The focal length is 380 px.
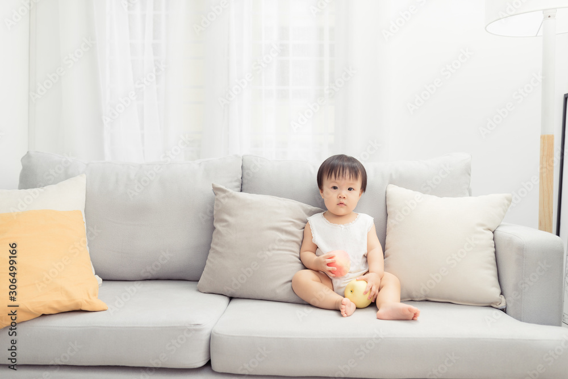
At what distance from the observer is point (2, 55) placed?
2.15m

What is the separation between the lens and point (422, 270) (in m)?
1.41

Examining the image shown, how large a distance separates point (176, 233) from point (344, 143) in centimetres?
111

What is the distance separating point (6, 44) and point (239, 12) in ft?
4.37

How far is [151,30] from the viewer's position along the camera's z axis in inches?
90.4

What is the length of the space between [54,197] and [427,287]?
148cm

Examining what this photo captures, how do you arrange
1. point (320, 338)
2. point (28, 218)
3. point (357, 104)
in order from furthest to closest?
point (357, 104), point (28, 218), point (320, 338)

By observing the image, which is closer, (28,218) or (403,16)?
(28,218)

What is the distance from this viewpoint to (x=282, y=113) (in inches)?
91.0

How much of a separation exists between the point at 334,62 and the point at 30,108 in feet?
6.18

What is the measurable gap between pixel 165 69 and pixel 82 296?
1.50 meters

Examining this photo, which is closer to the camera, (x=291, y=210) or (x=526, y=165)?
(x=291, y=210)

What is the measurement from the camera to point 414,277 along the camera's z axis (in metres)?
1.41

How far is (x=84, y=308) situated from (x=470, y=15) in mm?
2451

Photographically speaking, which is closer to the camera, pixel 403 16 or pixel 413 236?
pixel 413 236

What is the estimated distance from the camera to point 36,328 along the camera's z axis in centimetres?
118

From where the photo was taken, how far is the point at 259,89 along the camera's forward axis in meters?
2.31

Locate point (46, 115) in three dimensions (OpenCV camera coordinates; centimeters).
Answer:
(-146, -46, 236)

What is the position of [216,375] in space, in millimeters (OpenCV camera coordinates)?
(-205, 567, 1170)

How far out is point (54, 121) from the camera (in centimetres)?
236

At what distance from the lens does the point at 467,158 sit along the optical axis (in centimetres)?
167

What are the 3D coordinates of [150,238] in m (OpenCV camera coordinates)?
(-0.57, 0.21, 1.62)

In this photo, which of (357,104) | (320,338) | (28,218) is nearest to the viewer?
(320,338)
